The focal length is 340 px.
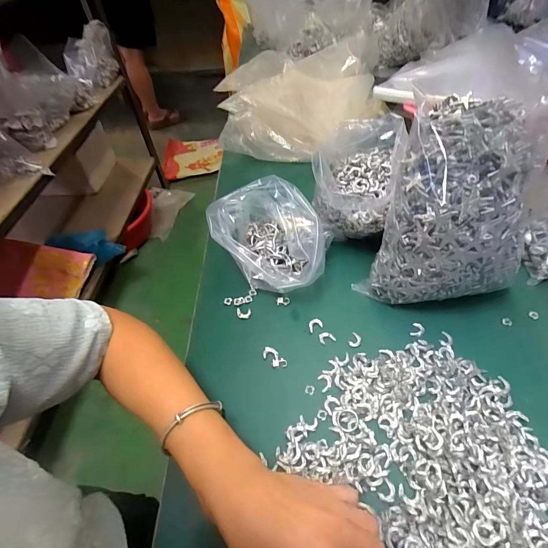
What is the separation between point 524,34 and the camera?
2.209 ft

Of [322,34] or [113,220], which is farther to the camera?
[113,220]

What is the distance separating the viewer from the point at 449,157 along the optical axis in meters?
0.320

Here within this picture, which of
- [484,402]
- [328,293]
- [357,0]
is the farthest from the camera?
[357,0]

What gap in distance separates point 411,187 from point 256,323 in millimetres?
238

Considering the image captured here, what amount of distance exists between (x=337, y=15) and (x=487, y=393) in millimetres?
921

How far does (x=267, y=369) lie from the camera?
388 millimetres

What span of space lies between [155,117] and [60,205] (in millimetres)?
1038

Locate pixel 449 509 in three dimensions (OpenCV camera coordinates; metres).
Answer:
(0.147, 0.198, 0.287)

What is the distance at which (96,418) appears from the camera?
3.521 ft

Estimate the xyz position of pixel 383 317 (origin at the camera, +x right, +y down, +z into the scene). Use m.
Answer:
(0.138, 0.054, 0.425)

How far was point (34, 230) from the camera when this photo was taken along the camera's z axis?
1456 millimetres

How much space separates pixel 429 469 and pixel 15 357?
35.2 cm

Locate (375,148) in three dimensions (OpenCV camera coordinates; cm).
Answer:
(14.5, -17.9, 47.9)

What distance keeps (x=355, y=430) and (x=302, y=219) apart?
0.881ft

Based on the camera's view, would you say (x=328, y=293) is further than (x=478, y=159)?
Yes

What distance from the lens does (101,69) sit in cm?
124.2

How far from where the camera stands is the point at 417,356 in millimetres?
386

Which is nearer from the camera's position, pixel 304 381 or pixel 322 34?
pixel 304 381

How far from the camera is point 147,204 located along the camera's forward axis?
1.547 metres

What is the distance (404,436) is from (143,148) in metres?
1.843

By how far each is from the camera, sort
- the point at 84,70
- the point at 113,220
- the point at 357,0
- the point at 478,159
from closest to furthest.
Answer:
the point at 478,159 < the point at 357,0 < the point at 84,70 < the point at 113,220

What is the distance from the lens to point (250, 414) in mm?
353
